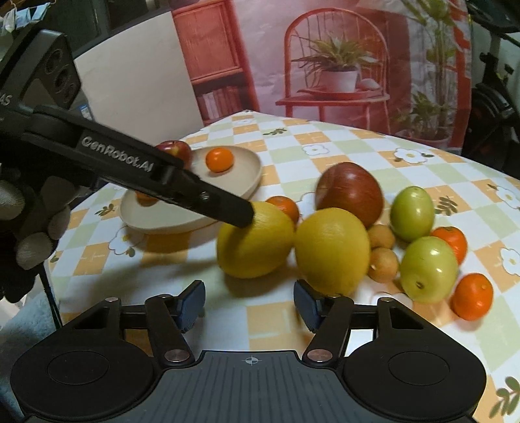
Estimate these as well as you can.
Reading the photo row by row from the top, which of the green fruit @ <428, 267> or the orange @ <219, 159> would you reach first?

The orange

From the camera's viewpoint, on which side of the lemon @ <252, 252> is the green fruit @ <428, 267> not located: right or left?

Left

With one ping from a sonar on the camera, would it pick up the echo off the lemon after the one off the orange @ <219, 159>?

No

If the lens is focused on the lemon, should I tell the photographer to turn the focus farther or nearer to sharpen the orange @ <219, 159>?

Farther

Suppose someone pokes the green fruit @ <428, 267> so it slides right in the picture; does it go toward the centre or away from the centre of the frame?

Away from the centre

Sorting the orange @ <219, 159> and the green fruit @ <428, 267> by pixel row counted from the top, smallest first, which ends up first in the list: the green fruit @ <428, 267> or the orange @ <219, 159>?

The orange

